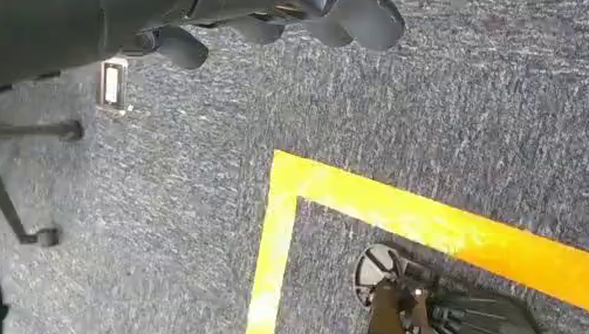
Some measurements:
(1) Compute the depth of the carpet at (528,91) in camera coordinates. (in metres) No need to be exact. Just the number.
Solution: 0.60
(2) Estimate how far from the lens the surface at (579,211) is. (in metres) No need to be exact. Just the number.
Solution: 0.57
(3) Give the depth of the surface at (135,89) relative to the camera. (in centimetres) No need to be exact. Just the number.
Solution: 105
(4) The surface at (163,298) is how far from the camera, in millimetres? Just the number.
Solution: 1072
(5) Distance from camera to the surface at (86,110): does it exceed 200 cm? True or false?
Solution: false
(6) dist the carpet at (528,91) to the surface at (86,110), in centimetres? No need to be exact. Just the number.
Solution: 94
